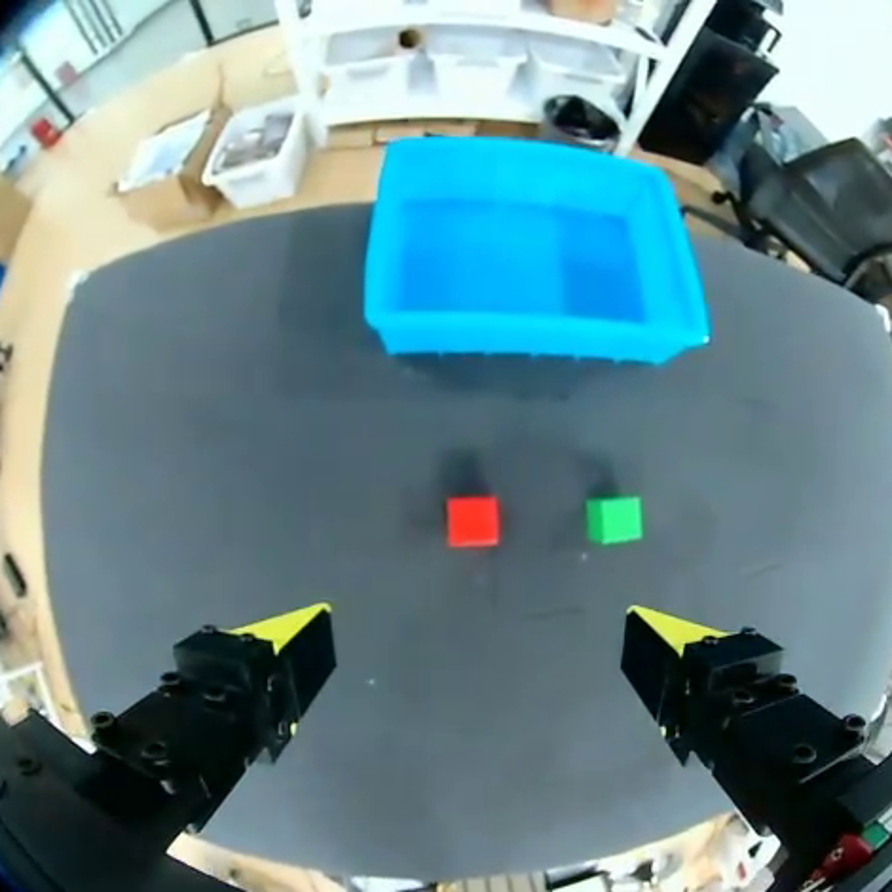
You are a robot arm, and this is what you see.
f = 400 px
Input: If I tell someone standing where the camera is to look left of the green cube seen at (x=615, y=520) to find the red cube seen at (x=471, y=513), is that correct advice?
Output: yes
Input: Viewing this photo upside down, on which side of the red cube seen at (x=471, y=513) does the green cube seen at (x=615, y=520) appear: right or left?
Output: left
